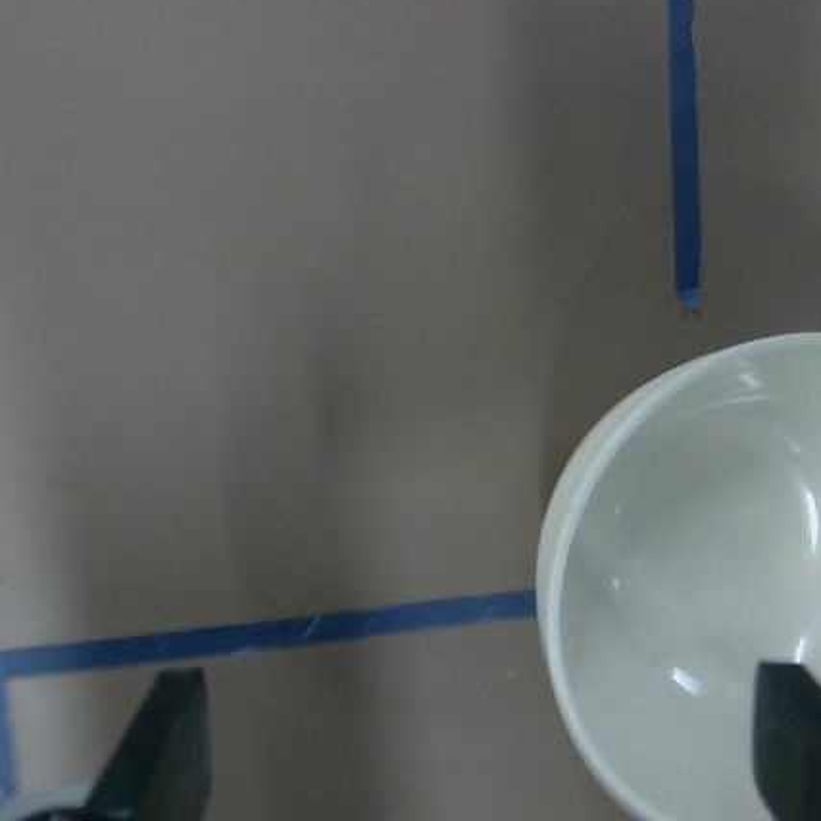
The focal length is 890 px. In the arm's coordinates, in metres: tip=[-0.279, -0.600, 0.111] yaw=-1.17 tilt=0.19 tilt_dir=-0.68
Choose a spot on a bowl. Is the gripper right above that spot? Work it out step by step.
Bowl: at (798, 495)
Spot straight below the gripper: (378, 529)
Offset right in the image ~ 0.147 m
Offset up in the image ~ 0.005 m
Image right, in the arm's axes = (cos(yaw), sin(yaw)) = (cos(-1.17), sin(-1.17)) = (0.390, -0.921)
Image up, in the arm's axes = (-sin(yaw), cos(yaw)) = (0.921, 0.390)
Move = offset right * image right + offset up * image up = 0.147 * (0.390, -0.921) + 0.005 * (0.921, 0.390) = (0.062, -0.133) m
Goal = tip + move = (-0.279, -0.600) + (0.062, -0.133) = (-0.217, -0.733) m
Length of the move = sqrt(0.062**2 + (-0.133)**2) = 0.147 m
Lined up (within 0.02 m)? 0.147 >= 0.02, so no
